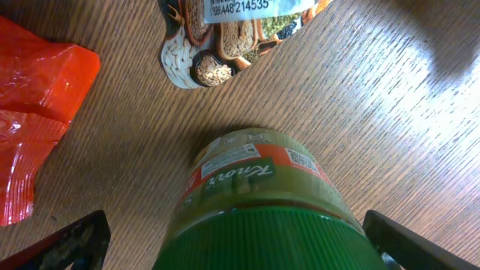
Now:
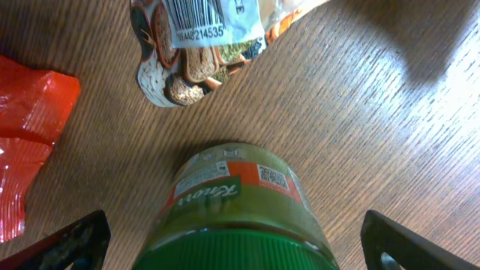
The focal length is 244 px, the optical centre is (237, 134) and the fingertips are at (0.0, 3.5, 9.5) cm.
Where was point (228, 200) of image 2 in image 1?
[264, 178]
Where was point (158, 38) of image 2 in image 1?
[188, 14]
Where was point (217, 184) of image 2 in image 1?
[250, 164]
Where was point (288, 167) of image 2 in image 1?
[310, 154]
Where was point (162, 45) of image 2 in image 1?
[191, 21]
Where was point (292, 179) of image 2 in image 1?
[318, 165]
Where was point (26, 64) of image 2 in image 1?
[44, 36]
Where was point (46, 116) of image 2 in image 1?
[64, 92]
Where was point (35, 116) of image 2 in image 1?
[53, 92]
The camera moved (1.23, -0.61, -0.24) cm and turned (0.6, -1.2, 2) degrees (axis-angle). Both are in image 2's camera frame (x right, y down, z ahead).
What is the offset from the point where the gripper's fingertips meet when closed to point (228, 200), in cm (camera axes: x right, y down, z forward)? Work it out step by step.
In image 1: (264, 178)
Lens distortion: small
Corrected for the turn = (264, 178) rotated by (-0.6, 1.2, -2) degrees = (271, 180)
Shift in x = 271 − 228 = 43 px
Pixels from centre = 271 − 237 = 34 px
Depth = (focal length × move right − pixels from centre × move ahead) / shift = (244 × 1.23 − 34 × (-0.24)) / 43 = (300.12 − (-8.16)) / 43 = 308.28 / 43 = 7.2 cm
Right of the camera = (x − centre x) × depth / focal length = (228 − 237) × 7.2 / 244 = -0.3 cm
Down from the camera = (y − centre y) × depth / focal length = (200 − 134) × 7.2 / 244 = 1.9 cm
From the fingertips = (right, down, depth) − fingertips = (-0.3, 1.9, 7.2) − (0.0, 3.5, 9.5) = (-0.3, -1.6, -2.3) cm
Is that point where the fingertips would close? no
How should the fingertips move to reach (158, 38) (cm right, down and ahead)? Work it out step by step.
In image 1: (188, 14)
Lens distortion: small
Corrected for the turn = (188, 14) rotated by (-0.6, 1.2, -2) degrees = (189, 19)
Shift in x = 189 − 158 = 31 px
Pixels from centre = 189 − 237 = -48 px
Depth = (focal length × move right − pixels from centre × move ahead) / shift = (244 × 1.23 − (-48) × (-0.24)) / 31 = (300.12 − 11.52) / 31 = 288.6 / 31 = 9.3 cm
Right of the camera = (x − centre x) × depth / focal length = (158 − 237) × 9.3 / 244 = -3.0 cm
Down from the camera = (y − centre y) × depth / focal length = (38 − 134) × 9.3 / 244 = -3.7 cm
From the fingertips = (right, down, depth) − fingertips = (-3.0, -3.7, 9.3) − (0.0, 3.5, 9.5) = (-3.0, -7.2, -0.2) cm
Is that point where the fingertips would close? no
